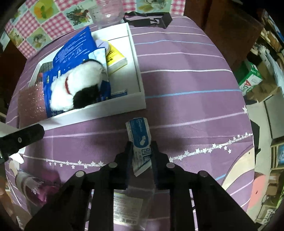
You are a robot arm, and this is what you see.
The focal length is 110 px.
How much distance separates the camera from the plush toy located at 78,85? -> roughly 4.0 in
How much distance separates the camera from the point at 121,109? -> roughly 5.3 in
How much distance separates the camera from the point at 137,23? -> roughly 8.3 in
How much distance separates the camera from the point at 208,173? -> roughly 2.5 in
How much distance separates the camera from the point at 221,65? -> roughly 6.3 in
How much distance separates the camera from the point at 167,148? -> roughly 5.1 in
